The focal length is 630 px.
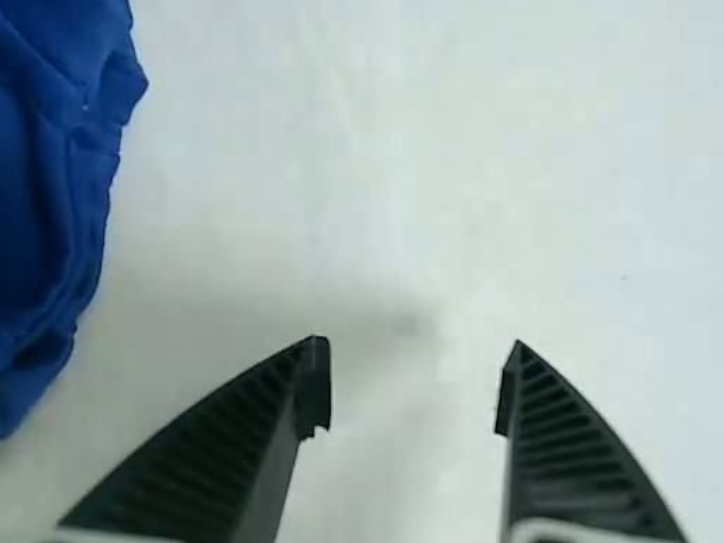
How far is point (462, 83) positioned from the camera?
0.144m

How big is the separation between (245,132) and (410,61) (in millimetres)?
40

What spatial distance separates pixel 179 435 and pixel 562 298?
0.304ft

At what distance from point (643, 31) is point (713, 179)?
39mm

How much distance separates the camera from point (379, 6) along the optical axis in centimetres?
14.0

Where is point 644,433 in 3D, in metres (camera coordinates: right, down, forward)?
(0.068, 0.039, 0.153)

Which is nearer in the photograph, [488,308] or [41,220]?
[41,220]

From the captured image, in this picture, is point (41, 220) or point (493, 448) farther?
point (493, 448)

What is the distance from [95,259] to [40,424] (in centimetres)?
3.6

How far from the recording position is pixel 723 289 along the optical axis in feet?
0.510

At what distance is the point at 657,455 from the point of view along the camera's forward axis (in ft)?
0.505

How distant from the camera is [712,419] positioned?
15.6 cm

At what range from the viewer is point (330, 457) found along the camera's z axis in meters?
0.142

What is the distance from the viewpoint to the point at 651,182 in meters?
0.152

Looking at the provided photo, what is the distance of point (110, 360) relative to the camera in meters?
0.134

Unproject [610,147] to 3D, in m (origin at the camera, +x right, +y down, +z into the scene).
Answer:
(0.058, -0.029, 0.150)

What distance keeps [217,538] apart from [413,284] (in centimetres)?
7.6

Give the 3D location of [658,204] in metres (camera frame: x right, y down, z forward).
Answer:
(0.071, -0.016, 0.152)

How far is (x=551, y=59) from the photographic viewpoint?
0.481 feet

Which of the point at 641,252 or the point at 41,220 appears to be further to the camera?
the point at 641,252

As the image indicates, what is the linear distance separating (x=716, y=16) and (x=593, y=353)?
0.086 metres
